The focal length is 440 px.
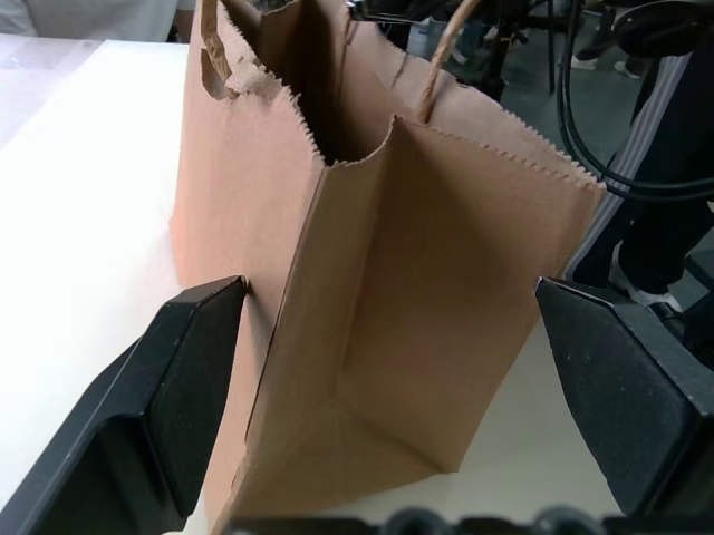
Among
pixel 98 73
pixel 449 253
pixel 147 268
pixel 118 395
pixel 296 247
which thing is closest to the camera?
pixel 118 395

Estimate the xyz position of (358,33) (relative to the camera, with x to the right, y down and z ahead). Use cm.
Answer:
(0.1, -8.5, 15.8)

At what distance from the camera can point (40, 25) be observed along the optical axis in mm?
641

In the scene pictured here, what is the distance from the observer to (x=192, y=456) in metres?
0.072

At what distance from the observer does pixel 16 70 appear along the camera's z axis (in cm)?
44.5

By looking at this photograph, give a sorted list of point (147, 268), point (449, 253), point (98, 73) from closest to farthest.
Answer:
point (449, 253), point (147, 268), point (98, 73)

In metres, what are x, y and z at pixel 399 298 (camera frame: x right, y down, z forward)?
(0.012, 0.009, 0.122)

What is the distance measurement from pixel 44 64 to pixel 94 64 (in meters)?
0.048

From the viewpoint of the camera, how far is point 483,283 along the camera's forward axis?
110mm

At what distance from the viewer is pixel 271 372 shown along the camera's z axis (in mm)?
95

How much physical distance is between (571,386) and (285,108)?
0.081 meters

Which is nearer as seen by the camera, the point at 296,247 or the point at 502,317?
the point at 296,247

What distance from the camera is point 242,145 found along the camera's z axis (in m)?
0.112

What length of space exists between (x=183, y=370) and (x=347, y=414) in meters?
0.098

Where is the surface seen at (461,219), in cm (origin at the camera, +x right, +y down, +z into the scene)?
(2.5, -1.1, 10.5)

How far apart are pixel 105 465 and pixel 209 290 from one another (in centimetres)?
3.4

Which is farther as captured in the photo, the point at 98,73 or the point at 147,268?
the point at 98,73

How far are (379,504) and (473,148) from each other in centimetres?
12.7

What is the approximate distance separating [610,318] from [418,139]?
0.054m

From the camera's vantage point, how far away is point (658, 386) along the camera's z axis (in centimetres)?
6.3

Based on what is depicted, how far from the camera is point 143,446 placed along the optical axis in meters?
0.061

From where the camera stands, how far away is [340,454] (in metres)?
0.158
